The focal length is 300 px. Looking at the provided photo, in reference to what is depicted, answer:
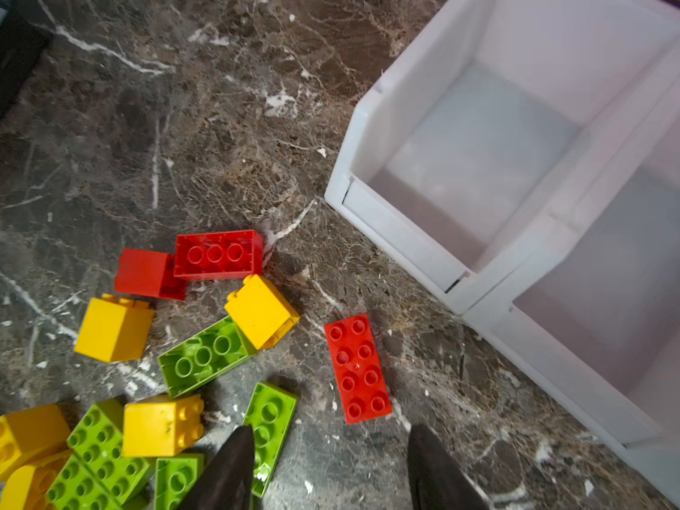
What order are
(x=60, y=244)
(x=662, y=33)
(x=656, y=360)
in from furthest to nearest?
(x=60, y=244) > (x=656, y=360) > (x=662, y=33)

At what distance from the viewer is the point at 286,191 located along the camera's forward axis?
255 millimetres

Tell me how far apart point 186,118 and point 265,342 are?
212mm

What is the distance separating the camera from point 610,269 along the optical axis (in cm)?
21.6

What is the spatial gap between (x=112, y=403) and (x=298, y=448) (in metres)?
0.152

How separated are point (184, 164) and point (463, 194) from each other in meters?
0.241

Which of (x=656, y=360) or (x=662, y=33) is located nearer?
(x=662, y=33)

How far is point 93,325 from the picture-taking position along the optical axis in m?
0.214

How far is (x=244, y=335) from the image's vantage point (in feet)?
0.705

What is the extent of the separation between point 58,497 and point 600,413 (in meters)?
0.353

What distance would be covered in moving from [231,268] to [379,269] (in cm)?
11.5

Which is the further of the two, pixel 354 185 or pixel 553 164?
pixel 553 164

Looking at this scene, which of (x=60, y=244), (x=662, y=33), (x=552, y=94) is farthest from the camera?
(x=60, y=244)

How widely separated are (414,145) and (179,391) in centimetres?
25.1

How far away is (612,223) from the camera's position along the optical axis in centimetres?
22.2

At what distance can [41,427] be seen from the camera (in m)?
0.214

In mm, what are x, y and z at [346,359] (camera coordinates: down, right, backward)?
(66, 4, -203)

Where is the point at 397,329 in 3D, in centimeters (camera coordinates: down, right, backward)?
(5.2, 4.2, -22.5)

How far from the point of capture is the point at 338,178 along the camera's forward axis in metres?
0.205

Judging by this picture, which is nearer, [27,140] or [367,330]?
[367,330]

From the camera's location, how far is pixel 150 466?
0.204 m

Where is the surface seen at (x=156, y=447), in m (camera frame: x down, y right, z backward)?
(0.120, -0.123, -0.192)

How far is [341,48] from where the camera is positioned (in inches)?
10.98
